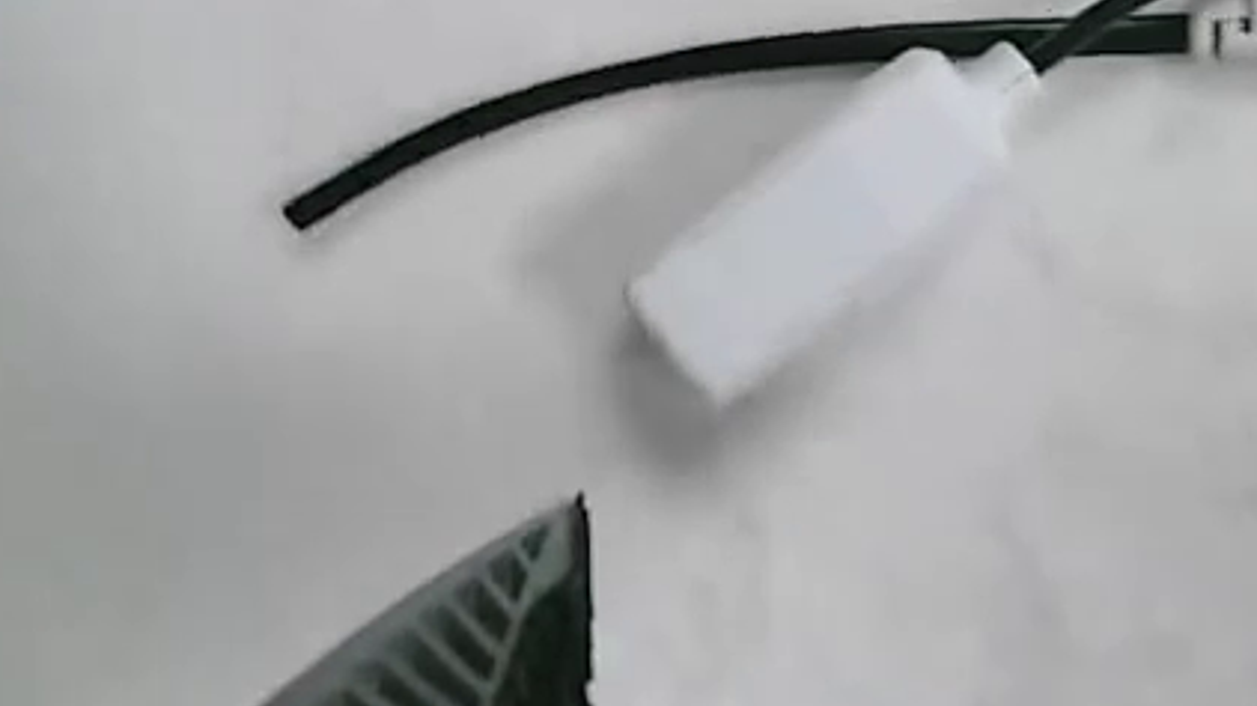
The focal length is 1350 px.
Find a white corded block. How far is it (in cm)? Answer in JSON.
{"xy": [826, 224], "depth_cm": 15.4}
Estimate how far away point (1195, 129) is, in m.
0.149
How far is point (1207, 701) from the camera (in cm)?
16.5
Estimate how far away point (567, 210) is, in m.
0.163
